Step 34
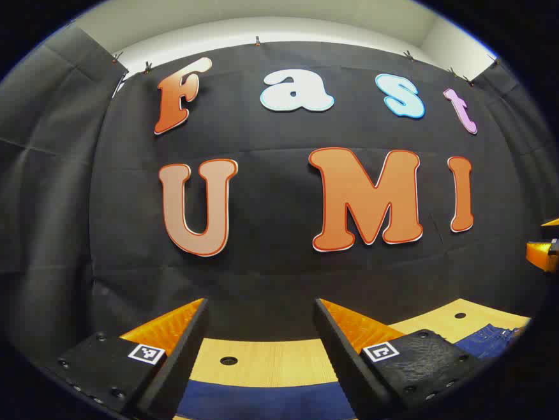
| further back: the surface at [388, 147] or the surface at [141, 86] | The surface at [141, 86]. |
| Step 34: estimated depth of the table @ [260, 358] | 19.5 inches. |
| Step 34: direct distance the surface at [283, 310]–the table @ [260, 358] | 8.4 inches. |
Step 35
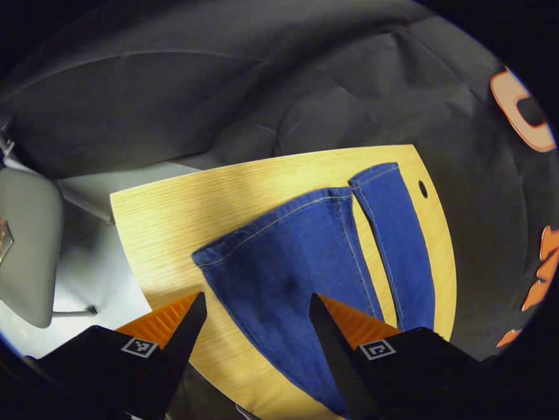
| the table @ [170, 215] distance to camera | 5.9 inches. |
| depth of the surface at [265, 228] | 7.2 inches. |
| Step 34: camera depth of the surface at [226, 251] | 22.9 inches. |
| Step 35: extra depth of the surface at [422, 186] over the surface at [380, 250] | 8.7 inches. |
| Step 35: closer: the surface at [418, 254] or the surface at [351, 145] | The surface at [418, 254]. |
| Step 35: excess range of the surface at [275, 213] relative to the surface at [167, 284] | 2.4 inches. |
